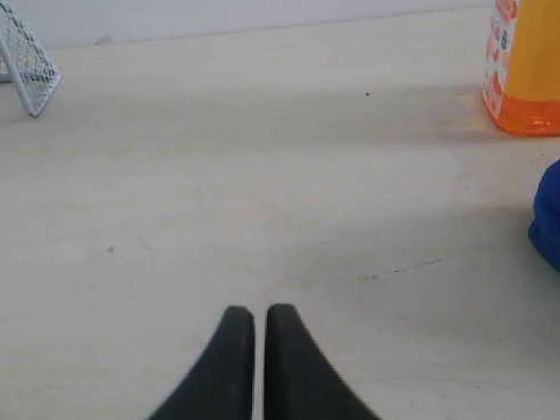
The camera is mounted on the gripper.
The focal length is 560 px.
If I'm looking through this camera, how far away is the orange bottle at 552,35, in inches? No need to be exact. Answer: 15
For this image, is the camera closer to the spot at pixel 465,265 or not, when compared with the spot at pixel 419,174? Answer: Yes.
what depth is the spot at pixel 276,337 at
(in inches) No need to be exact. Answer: 4
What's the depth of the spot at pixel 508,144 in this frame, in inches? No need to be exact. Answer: 17
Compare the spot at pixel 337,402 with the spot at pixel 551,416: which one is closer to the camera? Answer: spot at pixel 337,402
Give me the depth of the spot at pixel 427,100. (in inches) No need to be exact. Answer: 20
